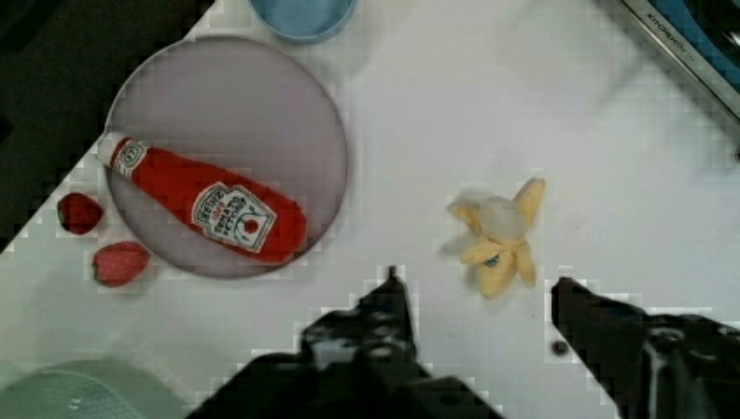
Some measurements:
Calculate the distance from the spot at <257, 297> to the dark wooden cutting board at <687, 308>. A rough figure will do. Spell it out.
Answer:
no dark wooden cutting board in this image
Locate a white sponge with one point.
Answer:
not in view
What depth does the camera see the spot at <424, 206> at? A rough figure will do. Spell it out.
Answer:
fifty-seven centimetres
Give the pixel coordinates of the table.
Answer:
<611, 140>
